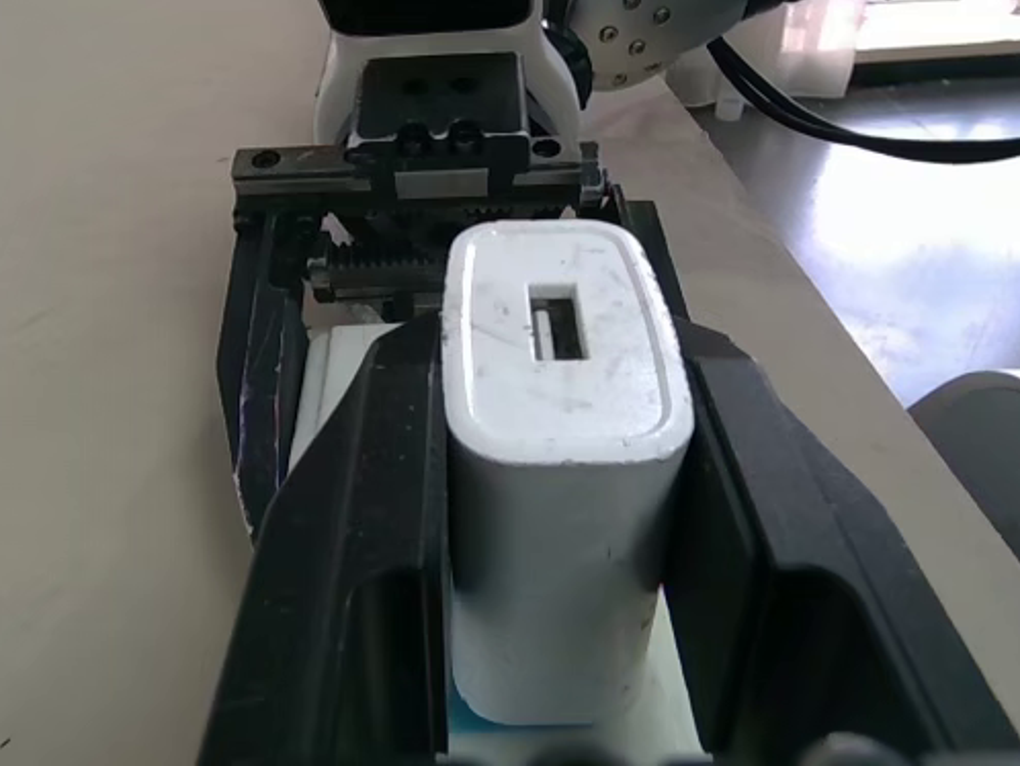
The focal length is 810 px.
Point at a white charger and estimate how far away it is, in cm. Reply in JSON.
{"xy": [562, 461], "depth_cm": 6.8}
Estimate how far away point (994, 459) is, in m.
0.300
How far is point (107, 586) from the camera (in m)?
0.153
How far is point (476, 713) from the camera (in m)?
0.094
